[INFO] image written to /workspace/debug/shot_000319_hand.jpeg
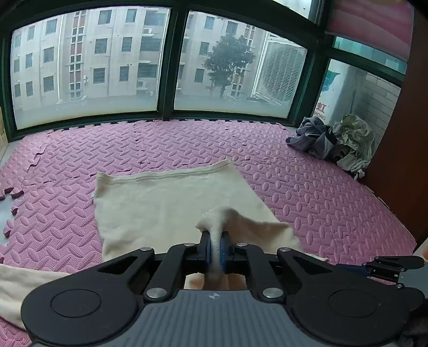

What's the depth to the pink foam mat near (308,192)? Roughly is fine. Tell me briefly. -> 43cm, roughly.
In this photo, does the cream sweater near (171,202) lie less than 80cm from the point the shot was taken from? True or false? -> true
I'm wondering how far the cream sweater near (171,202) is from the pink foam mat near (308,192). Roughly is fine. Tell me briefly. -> Close to 31cm.
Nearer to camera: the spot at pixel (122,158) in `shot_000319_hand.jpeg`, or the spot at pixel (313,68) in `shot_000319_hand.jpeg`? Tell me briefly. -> Going with the spot at pixel (122,158) in `shot_000319_hand.jpeg`.
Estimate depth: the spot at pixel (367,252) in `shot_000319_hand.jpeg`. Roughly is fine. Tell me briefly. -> The camera is 29cm from the spot at pixel (367,252) in `shot_000319_hand.jpeg`.
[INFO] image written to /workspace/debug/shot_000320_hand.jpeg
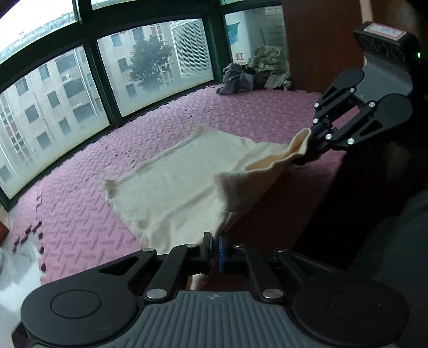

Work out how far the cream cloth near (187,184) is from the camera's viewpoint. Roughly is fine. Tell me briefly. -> Depth: 33cm.
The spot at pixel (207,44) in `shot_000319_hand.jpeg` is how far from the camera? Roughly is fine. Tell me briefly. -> Maybe 55cm.
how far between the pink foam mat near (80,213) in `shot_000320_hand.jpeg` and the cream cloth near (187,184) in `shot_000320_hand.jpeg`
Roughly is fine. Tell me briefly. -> About 23cm, straight-line.
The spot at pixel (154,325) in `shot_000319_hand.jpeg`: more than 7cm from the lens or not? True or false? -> false
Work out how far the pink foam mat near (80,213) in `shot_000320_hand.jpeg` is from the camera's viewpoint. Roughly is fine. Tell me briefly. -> I'd say 33cm.
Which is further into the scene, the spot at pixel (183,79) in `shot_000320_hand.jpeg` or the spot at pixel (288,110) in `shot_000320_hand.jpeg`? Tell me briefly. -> The spot at pixel (183,79) in `shot_000320_hand.jpeg` is further.
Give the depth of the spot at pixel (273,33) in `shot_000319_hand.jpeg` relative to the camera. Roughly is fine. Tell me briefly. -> 57cm, roughly.
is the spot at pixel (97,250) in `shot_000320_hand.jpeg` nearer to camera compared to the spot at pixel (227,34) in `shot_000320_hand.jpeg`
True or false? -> true
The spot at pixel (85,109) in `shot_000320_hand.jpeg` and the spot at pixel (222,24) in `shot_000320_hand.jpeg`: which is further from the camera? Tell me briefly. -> I'd go with the spot at pixel (222,24) in `shot_000320_hand.jpeg`.
